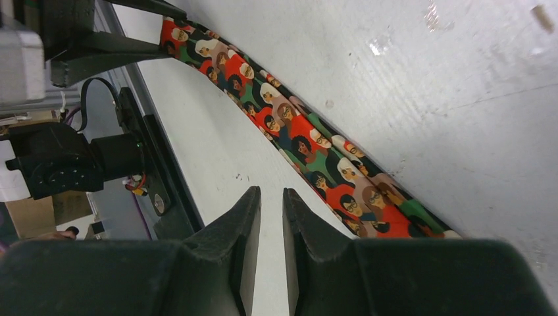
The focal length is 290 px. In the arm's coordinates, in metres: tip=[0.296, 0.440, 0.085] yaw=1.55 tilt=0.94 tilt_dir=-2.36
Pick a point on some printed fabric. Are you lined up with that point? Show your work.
Printed fabric: at (366, 200)
Where the gripper would land, going straight down: (336, 167)
Gap right in the image ~ 0.023 m
Gap up in the image ~ -0.017 m
Image right, in the arm's axes = (cos(yaw), sin(yaw)) = (cos(1.55), sin(1.55)) = (0.021, 1.000)
Image up, in the arm's axes = (-sin(yaw), cos(yaw)) = (-1.000, 0.021)
Move = gap right * image right + gap up * image up = 0.023 * (0.021, 1.000) + (-0.017) * (-1.000, 0.021) = (0.017, 0.023) m
Goal = tip + move = (0.296, 0.440) + (0.017, 0.023) = (0.313, 0.463) m
Length of the move = sqrt(0.017**2 + 0.023**2) = 0.029 m
Lined up (within 0.02 m)? 0.029 >= 0.02, so no
